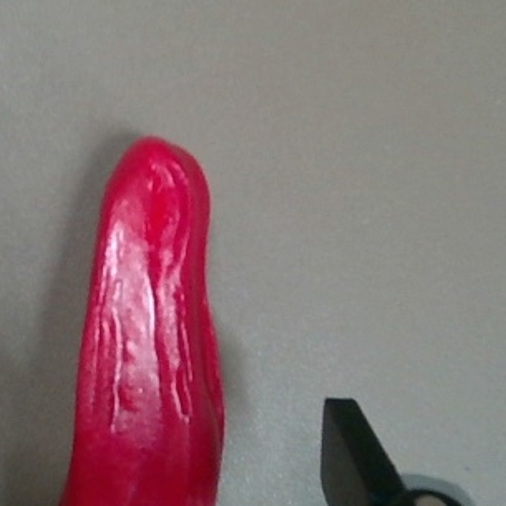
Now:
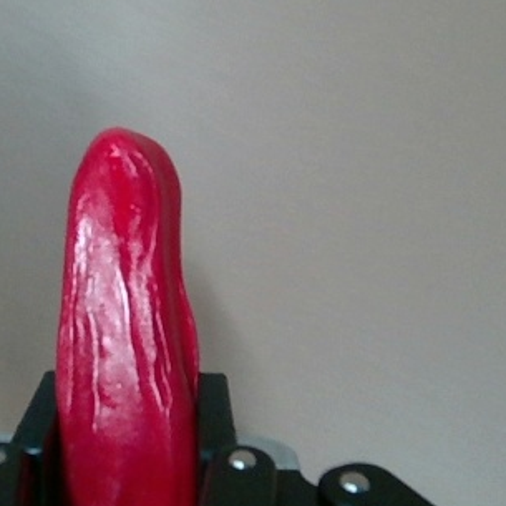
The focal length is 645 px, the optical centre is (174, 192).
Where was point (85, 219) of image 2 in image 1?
moved
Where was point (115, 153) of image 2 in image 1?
moved
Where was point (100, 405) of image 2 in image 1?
moved
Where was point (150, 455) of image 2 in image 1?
moved
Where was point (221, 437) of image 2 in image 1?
on the gripper
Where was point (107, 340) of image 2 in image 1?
moved
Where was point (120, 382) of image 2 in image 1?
moved
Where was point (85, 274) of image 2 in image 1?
moved
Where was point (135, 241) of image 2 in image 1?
moved
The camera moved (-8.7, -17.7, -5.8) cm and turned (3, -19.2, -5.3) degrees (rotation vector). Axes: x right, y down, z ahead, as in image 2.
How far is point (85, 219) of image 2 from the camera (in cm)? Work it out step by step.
In image 1: it moved, so can't triangulate
Depth by eye ≈ 13.5 cm
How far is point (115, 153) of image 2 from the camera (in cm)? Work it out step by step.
In image 1: it moved, so can't triangulate
Depth by eye ≈ 13.7 cm
